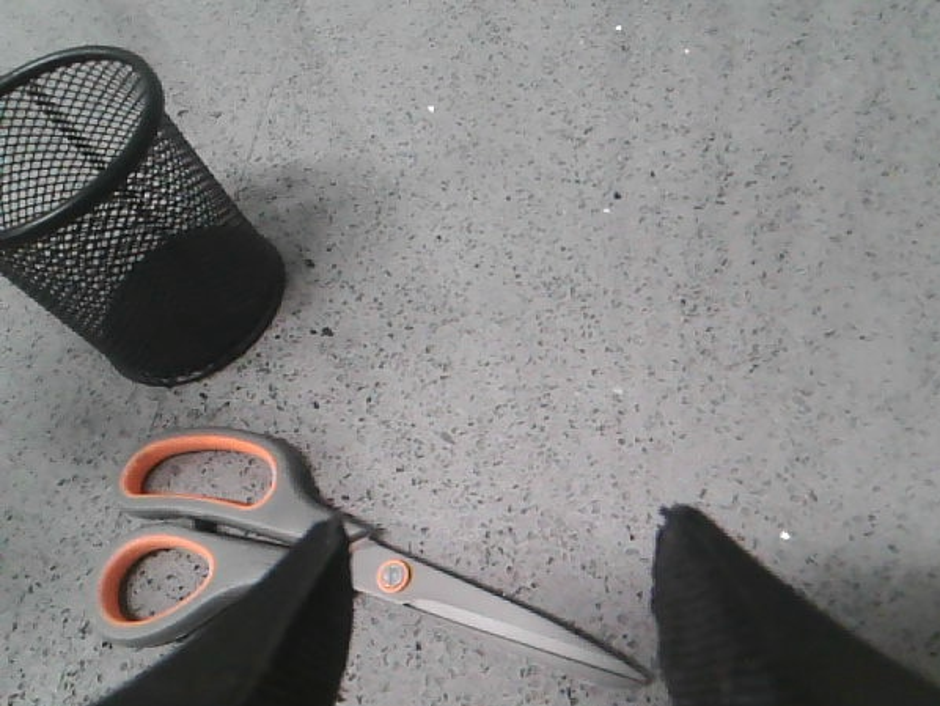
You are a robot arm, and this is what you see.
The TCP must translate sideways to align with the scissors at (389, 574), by 0.04 m left.
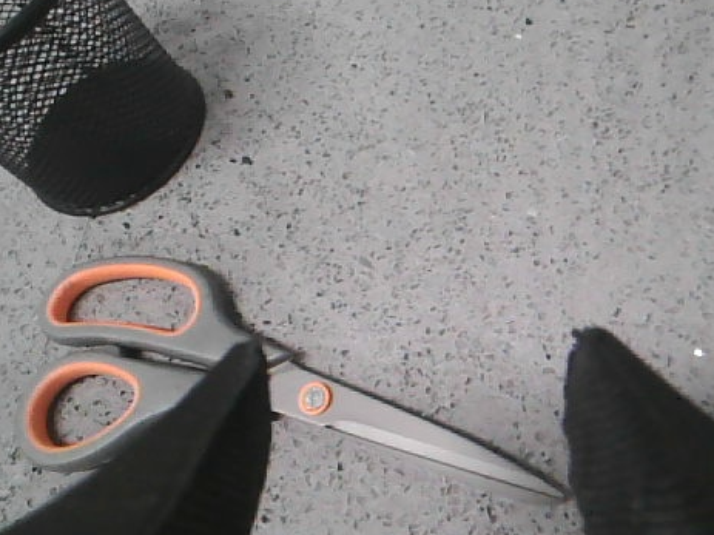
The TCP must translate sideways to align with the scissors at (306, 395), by 0.04 m left.
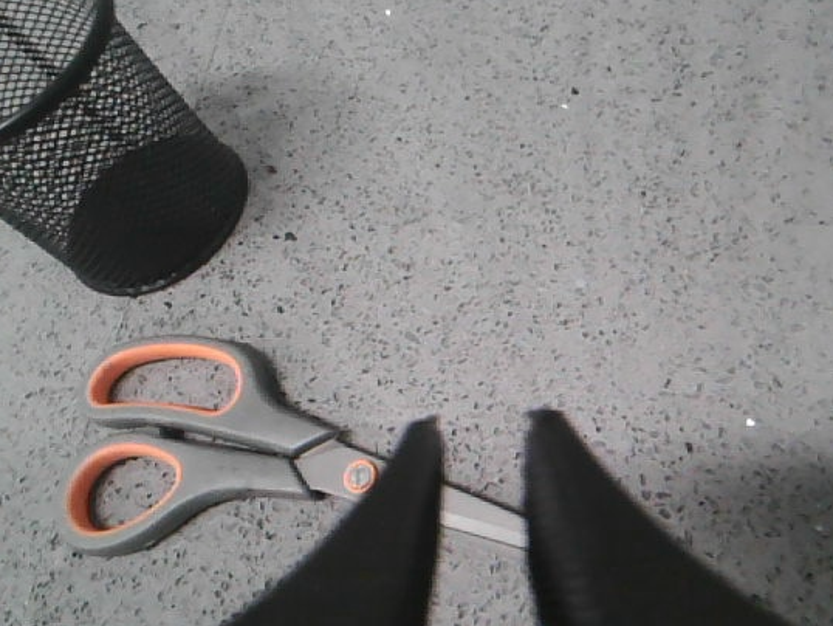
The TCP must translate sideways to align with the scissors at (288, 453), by 0.06 m left.
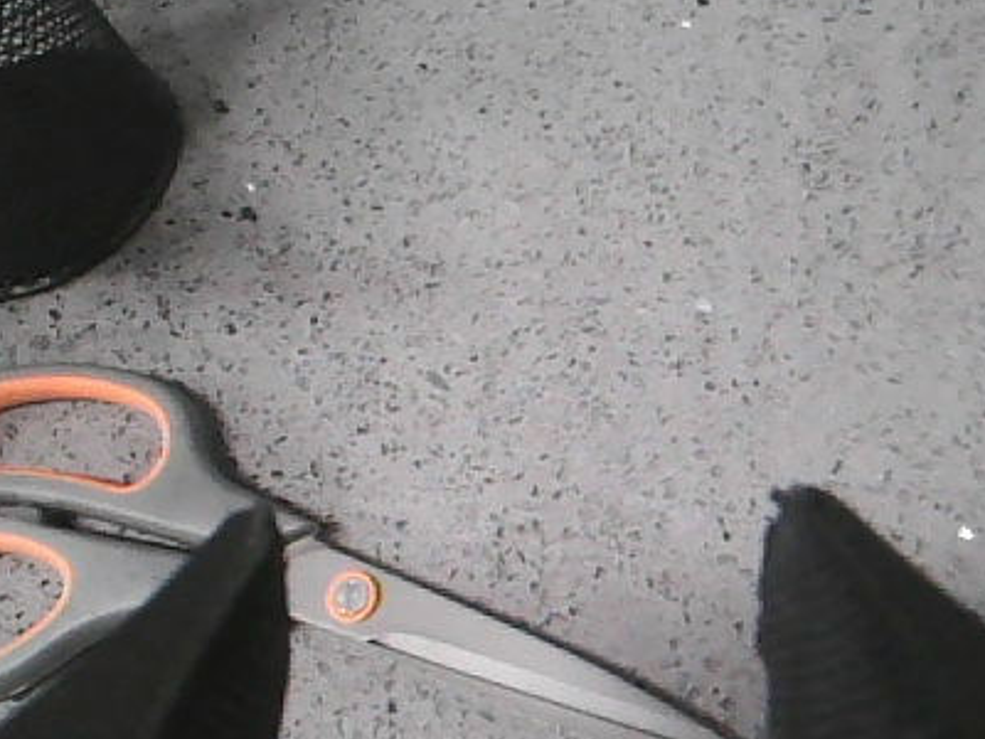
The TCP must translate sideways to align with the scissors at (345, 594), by 0.04 m left.
